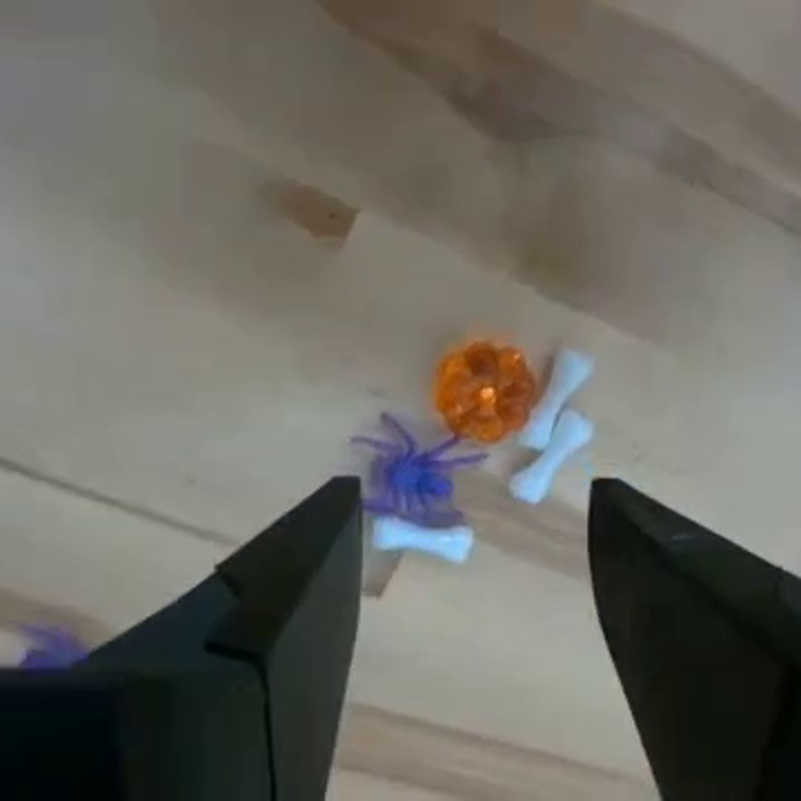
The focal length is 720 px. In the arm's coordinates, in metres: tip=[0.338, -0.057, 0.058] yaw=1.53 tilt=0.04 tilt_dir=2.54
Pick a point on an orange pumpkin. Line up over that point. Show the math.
Orange pumpkin: at (483, 386)
Spot straight below the gripper: (461, 388)
Error right in the picture ≈ 0.005 m
Error up in the picture ≈ 0.000 m
Picture right, in the arm's axes = (cos(yaw), sin(yaw)) = (cos(1.53), sin(1.53)) = (0.041, 0.999)
Picture up, in the arm's axes = (-sin(yaw), cos(yaw)) = (-0.999, 0.041)
Move = error right × picture right + error up × picture up = 0.005 × (0.041, 0.999) + 0.000 × (-0.999, 0.041) = (0.000, 0.005) m
Goal = tip + move = (0.338, -0.057) + (0.000, 0.005) = (0.338, -0.052) m
Length of the move = √(0.000² + 0.005²) = 0.005 m
Already lined up (within 0.02 m)? 0.005 < 0.02, so yes
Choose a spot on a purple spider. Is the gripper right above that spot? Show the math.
Purple spider: at (417, 472)
Spot straight below the gripper: (461, 388)
Error right in the picture ≈ -0.010 m
Error up in the picture ≈ -0.021 m
Picture right, in the arm's axes = (cos(yaw), sin(yaw)) = (cos(1.53), sin(1.53)) = (0.041, 0.999)
Picture up, in the arm's axes = (-sin(yaw), cos(yaw)) = (-0.999, 0.041)
Move = error right × picture right + error up × picture up = -0.010 × (0.041, 0.999) + (-0.021) × (-0.999, 0.041) = (0.021, -0.011) m
Goal = tip + move = (0.338, -0.057) + (0.021, -0.011) = (0.359, -0.068) m
Length of the move = √(0.021² + (-0.011)²) = 0.024 m
Lined up (within 0.02 m)? 0.024 ≥ 0.02, so no
